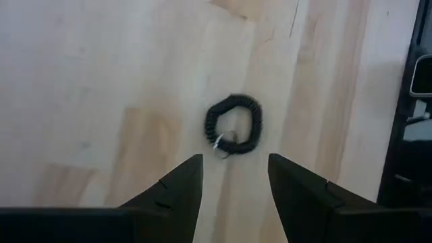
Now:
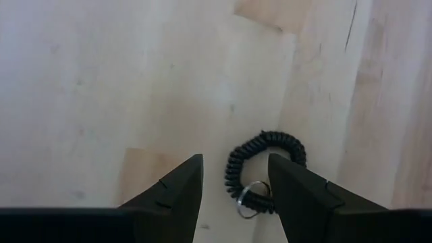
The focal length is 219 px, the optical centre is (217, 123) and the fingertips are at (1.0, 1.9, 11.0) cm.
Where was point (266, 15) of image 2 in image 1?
[234, 7]
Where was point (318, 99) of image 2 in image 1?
[271, 71]
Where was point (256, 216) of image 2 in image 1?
[228, 156]
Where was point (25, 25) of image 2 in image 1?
out of view
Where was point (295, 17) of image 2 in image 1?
[255, 9]
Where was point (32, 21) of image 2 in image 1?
out of view
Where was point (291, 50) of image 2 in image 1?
[252, 34]
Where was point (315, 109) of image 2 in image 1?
[269, 78]
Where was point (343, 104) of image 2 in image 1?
[288, 76]
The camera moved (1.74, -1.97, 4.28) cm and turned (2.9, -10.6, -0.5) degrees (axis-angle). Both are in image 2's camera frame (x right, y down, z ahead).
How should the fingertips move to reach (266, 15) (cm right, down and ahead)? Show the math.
Same point in image 1: (234, 7)
Lens distortion: small
Without the rotation = (234, 7) rotated by (-2.9, 10.6, 0.5) degrees = (276, 18)
Disparity in x = 276 − 266 = 10 px
Pixels from centre = 276 − 217 = 59 px
Depth = (focal length × move right − pixels from centre × move ahead) / disparity = (219 × 1.74 − 59 × 4.28) / 10 = (381.06 − 252.52) / 10 = 128.54 / 10 = 12.9 cm
Right of the camera = (x − centre x) × depth / focal length = (266 − 217) × 12.9 / 219 = 2.9 cm
Down from the camera = (y − centre y) × depth / focal length = (15 − 123) × 12.9 / 219 = -6.4 cm
Offset = (right, down, depth) − fingertips = (2.9, -6.4, 12.9) − (1.0, 1.9, 11.0) = (1.9, -8.3, 1.9) cm
Between the fingers? no
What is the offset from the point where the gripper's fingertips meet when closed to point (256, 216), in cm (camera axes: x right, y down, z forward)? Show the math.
Same point in image 1: (228, 156)
Lens distortion: small
Without the rotation = (228, 156) rotated by (-2.9, 10.6, 0.5) degrees = (269, 169)
Disparity in y = 169 − 216 = -47 px
Pixels from centre = 169 − 123 = 46 px
Depth = (focal length × move down − pixels from centre × move ahead) / disparity = (219 × (-1.97) − 46 × 4.28) / (-47) = (-431.43 − 196.88) / (-47) = -628.31 / (-47) = 13.4 cm
Right of the camera = (x − centre x) × depth / focal length = (256 − 217) × 13.4 / 219 = 2.4 cm
Down from the camera = (y − centre y) × depth / focal length = (216 − 123) × 13.4 / 219 = 5.7 cm
Offset = (right, down, depth) − fingertips = (2.4, 5.7, 13.4) − (1.0, 1.9, 11.0) = (1.4, 3.8, 2.4) cm
Between the fingers? no
